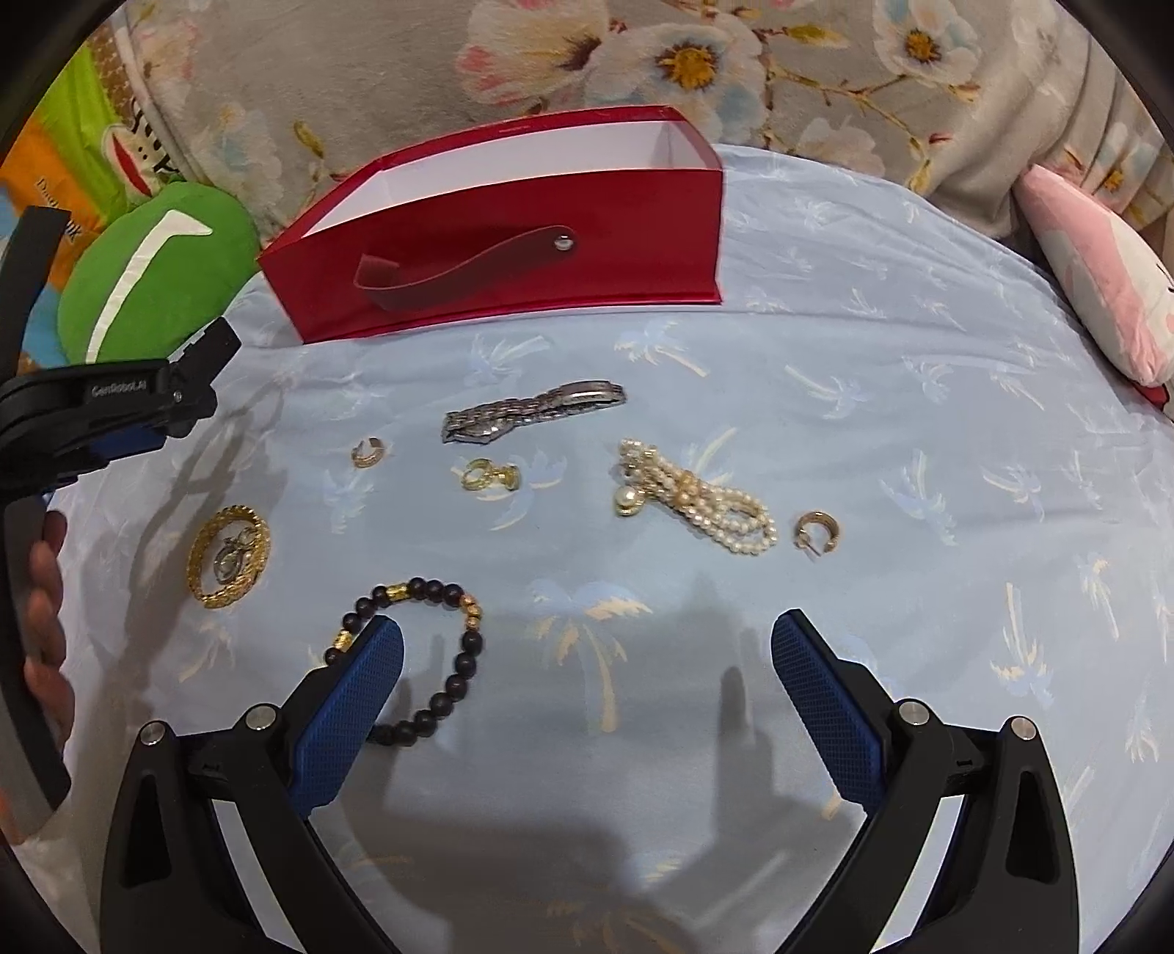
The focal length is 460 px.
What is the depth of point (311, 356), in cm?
28.4
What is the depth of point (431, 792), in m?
0.114
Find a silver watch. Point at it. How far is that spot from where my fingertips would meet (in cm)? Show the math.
Where the fingertips would meet: pixel (594, 618), depth ≈ 12.9 cm
Silver watch: pixel (529, 411), depth ≈ 21.2 cm
Forward = object depth - fingertip depth = 21.2 - 12.9 = 8.3 cm
Right of the fingertips ≈ -3.0 cm
Down from the fingertips ≈ -7.5 cm
Total distance = sqrt(forward^2 + right^2 + down^2) = sqrt(8.3^2 + (-3.0)^2 + (-7.5)^2) = 11.6 cm
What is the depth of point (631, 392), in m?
0.220
